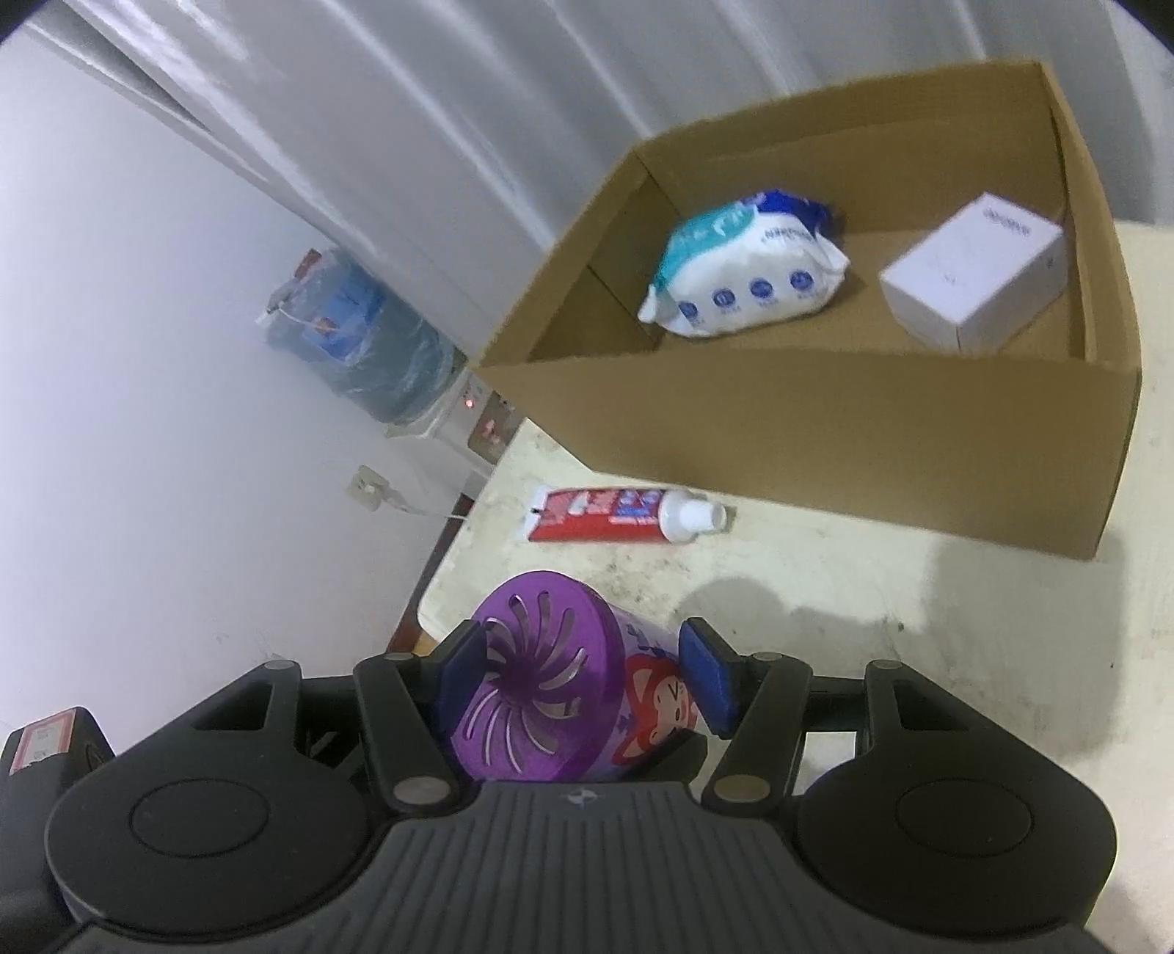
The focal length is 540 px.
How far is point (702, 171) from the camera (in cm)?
32.6
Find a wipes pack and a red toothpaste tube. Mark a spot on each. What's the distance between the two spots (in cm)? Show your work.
Wipes pack: pixel (742, 272), depth: about 29.0 cm
Red toothpaste tube: pixel (624, 514), depth: about 29.4 cm
Gap across the image: about 15.8 cm
Depth gap = 29.4 - 29.0 = 0.4 cm
Total distance = sqrt(gap across the image^2 + depth gap^2) = sqrt(15.8^2 + 0.4^2) = 15.8 cm
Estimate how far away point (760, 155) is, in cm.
29.2
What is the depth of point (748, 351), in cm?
16.8
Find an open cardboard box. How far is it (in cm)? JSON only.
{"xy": [844, 441], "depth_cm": 18.3}
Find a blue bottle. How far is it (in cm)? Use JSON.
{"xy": [367, 338], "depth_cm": 97.2}
